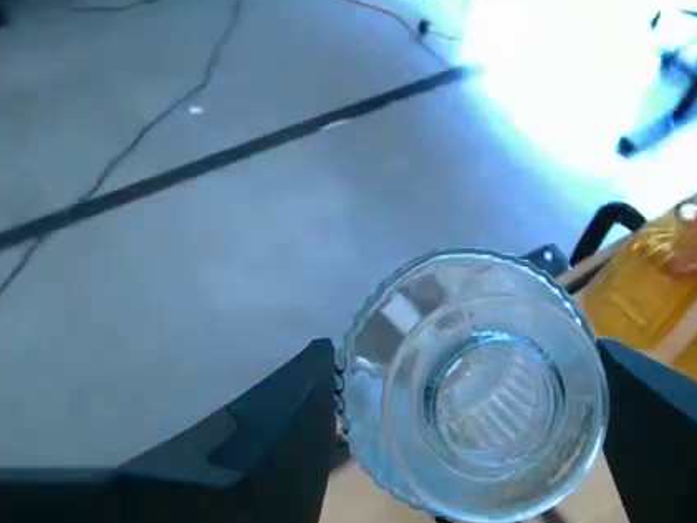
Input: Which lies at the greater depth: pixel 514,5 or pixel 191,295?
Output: Pixel 514,5
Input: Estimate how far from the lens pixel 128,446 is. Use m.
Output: ~1.26 m
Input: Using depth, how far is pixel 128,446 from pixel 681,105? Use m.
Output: ~2.30 m
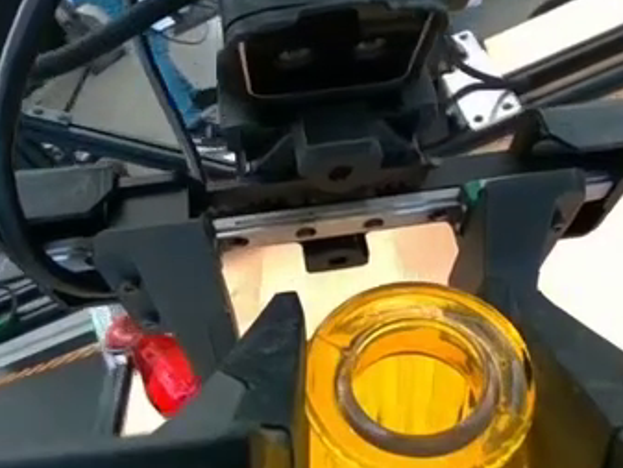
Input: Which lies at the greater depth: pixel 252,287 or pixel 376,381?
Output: Pixel 252,287
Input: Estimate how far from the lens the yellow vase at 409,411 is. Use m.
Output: ~0.09 m
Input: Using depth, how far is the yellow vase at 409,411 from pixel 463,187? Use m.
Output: ~0.10 m
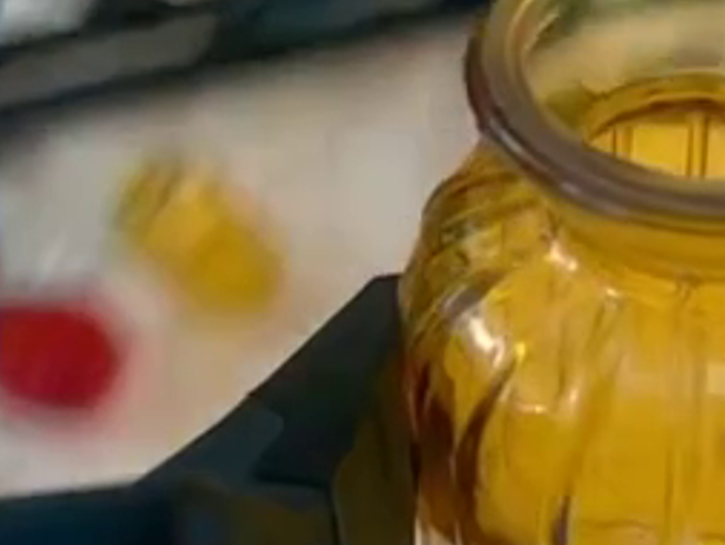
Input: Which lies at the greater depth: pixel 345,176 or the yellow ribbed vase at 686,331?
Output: Pixel 345,176
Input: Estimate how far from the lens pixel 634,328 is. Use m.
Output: ~0.07 m
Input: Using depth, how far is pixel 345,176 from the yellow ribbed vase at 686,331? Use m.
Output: ~0.50 m
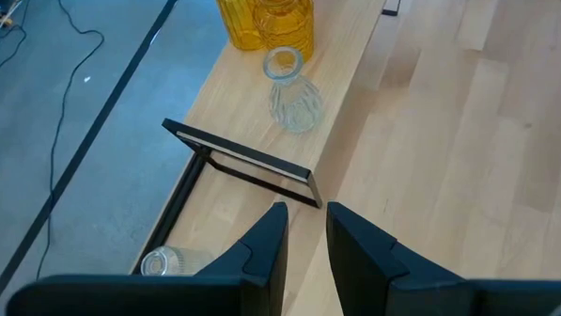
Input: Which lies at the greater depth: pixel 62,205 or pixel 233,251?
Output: Pixel 62,205
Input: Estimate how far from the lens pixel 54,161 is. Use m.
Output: ~1.69 m
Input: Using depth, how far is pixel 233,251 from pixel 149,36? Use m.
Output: ~2.15 m
